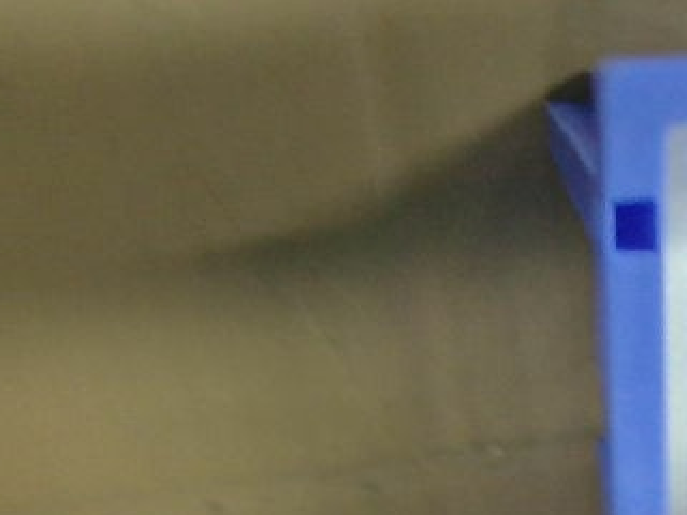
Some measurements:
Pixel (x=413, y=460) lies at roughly 36cm from the camera.
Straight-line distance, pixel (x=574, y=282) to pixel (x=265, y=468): 13cm.
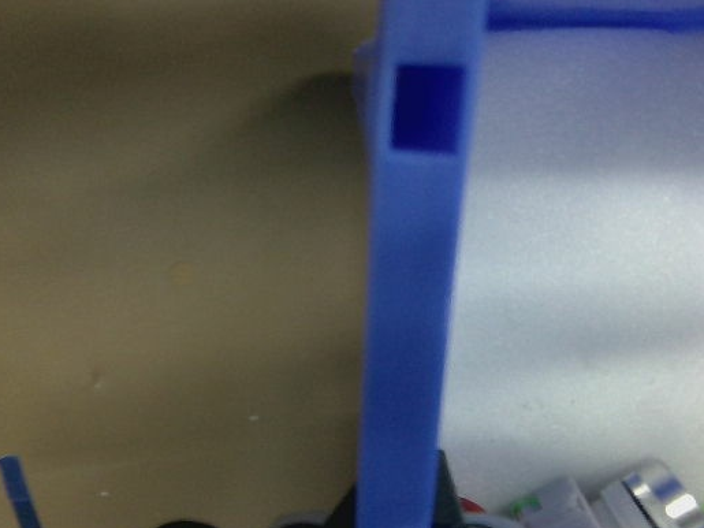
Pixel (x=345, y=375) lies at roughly 26cm from the camera.
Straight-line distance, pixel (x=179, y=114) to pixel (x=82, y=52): 4cm.
